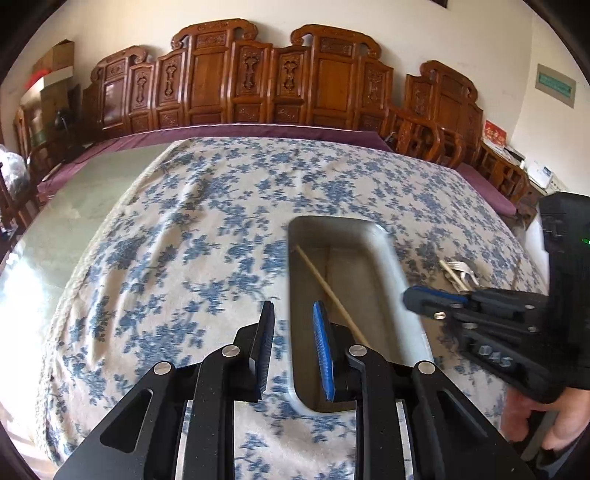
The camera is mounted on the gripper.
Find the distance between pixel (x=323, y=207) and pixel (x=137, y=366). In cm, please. 34.2cm
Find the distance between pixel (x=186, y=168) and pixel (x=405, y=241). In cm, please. 46.1cm
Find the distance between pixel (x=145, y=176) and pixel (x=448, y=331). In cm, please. 61.4cm
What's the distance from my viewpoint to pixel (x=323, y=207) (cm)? 36.6cm
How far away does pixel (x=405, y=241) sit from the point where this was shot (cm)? 33.4cm
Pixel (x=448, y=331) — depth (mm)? 227mm
